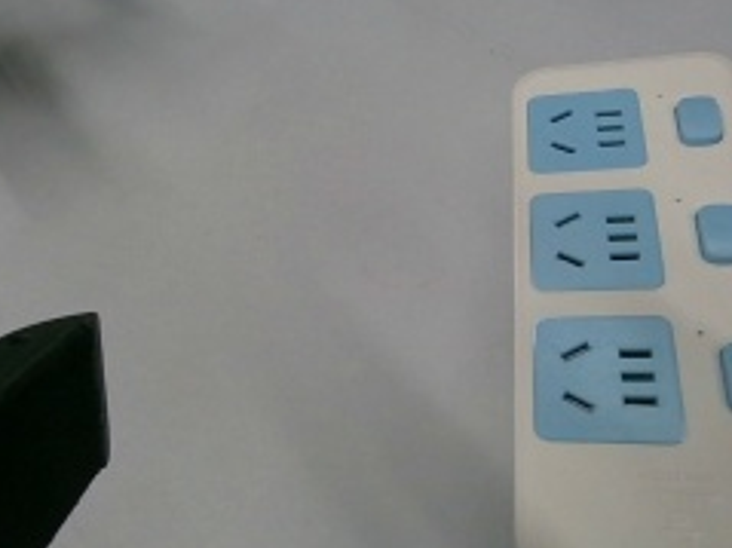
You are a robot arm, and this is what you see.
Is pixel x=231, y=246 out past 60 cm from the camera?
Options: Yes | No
No
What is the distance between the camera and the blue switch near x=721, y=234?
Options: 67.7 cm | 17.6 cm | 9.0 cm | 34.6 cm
17.6 cm
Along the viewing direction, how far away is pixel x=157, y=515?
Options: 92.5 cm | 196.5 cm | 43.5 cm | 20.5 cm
20.5 cm
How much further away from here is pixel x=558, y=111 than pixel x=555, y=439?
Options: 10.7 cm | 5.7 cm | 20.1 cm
5.7 cm
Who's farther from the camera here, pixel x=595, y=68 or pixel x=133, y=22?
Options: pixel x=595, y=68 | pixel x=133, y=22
pixel x=133, y=22
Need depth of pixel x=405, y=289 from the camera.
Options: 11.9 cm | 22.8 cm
22.8 cm
